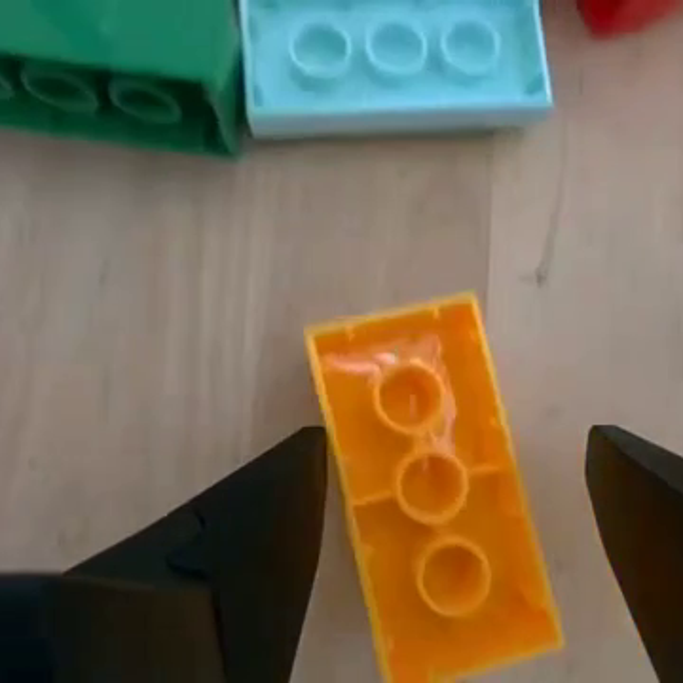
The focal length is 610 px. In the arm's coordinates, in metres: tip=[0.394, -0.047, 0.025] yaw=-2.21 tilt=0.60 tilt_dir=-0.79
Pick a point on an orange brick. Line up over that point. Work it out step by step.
Orange brick: pixel (435, 486)
Spot straight below the gripper: (456, 448)
Offset right in the image ≈ -0.004 m
Offset up in the image ≈ -0.007 m
Image right, in the arm's axes = (cos(yaw), sin(yaw)) = (cos(-2.21), sin(-2.21)) = (-0.597, -0.803)
Image up, in the arm's axes = (-sin(yaw), cos(yaw)) = (0.803, -0.597)
Move = offset right * image right + offset up * image up = -0.004 * (-0.597, -0.803) + (-0.007) * (0.803, -0.597) = (-0.003, 0.007) m
New position = tip + move = (0.394, -0.047) + (-0.003, 0.007) = (0.391, -0.040) m
Length of the move = sqrt((-0.003)^2 + 0.007^2) = 0.008 m
Lined up before the move (within 0.02 m)? 0.008 < 0.02, so yes
